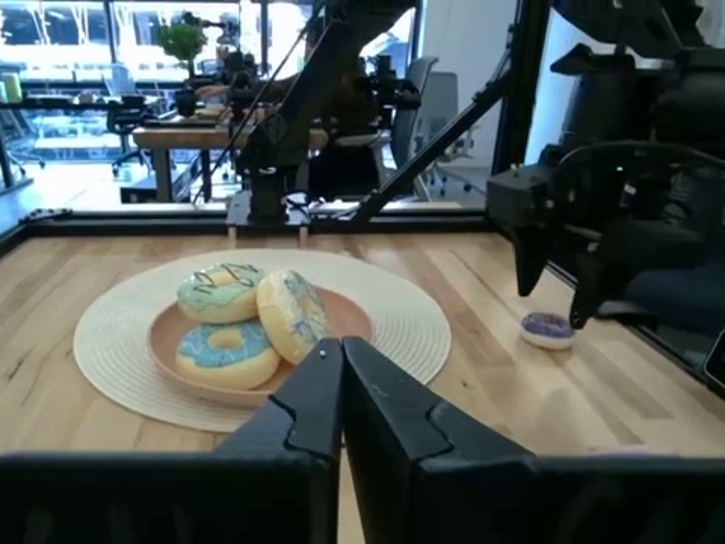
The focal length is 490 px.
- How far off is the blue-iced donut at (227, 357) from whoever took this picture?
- 369 mm
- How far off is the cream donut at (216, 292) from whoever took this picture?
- 405 mm
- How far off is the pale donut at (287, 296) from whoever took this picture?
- 373 mm
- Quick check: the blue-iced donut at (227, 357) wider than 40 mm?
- Yes
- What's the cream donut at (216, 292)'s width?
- 68 mm
